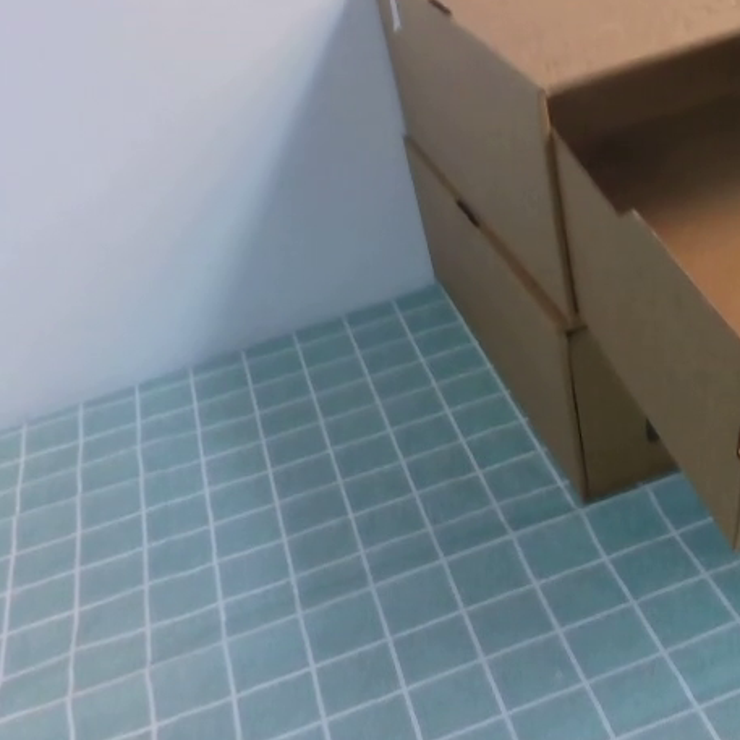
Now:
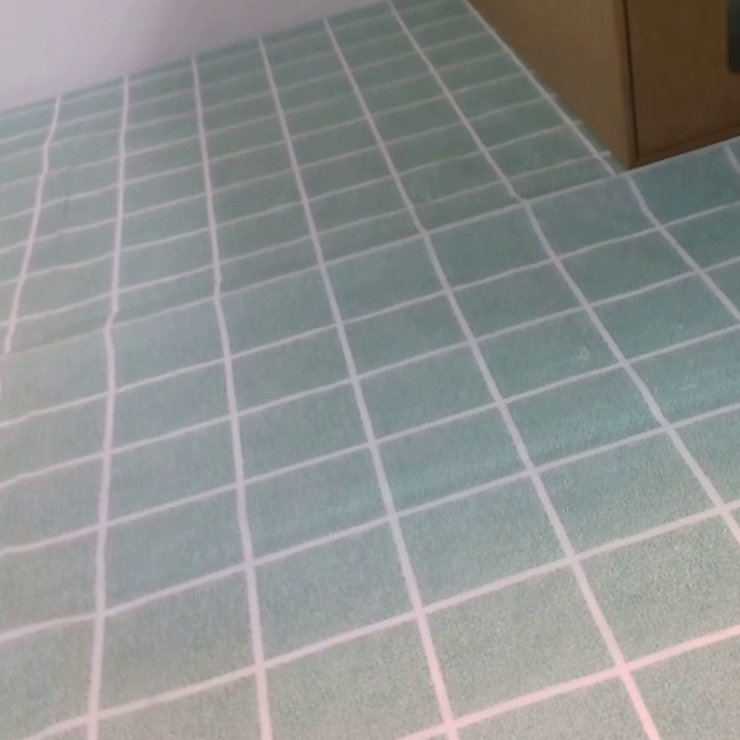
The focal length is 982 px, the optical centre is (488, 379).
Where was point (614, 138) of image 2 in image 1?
[571, 472]
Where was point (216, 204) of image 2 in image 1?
[284, 516]
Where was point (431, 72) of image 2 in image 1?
[433, 385]
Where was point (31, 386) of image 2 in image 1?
[174, 689]
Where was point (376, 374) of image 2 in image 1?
[419, 686]
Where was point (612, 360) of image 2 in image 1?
[578, 680]
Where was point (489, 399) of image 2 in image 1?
[498, 711]
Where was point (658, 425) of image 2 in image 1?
[608, 737]
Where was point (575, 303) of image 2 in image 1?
[551, 627]
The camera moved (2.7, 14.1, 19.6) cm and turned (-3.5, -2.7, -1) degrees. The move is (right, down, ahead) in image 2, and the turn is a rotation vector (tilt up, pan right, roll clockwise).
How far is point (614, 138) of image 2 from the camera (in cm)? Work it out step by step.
In image 1: (571, 472)
Lens distortion: small
Without the rotation = (571, 472) rotated by (3.5, 2.7, 1) degrees = (616, 414)
Disparity in y = 414 − 138 = 276 px
Pixels from centre = 414 − 379 = 35 px
Depth = (focal length × move down − pixels from centre × move ahead) / disparity = (982 × 14.1 − 35 × 19.6) / 276 = (13846.2 − 686) / 276 = 13160.2 / 276 = 47.7 cm
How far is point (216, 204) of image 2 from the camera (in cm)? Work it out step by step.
In image 1: (284, 516)
Lens distortion: small
Without the rotation = (284, 516) rotated by (3.5, 2.7, 1) degrees = (331, 451)
Disparity in y = 451 − 204 = 247 px
Pixels from centre = 451 − 379 = 72 px
Depth = (focal length × move down − pixels from centre × move ahead) / disparity = (982 × 14.1 − 72 × 19.6) / 247 = (13846.2 − 1411.2) / 247 = 12435 / 247 = 50.3 cm
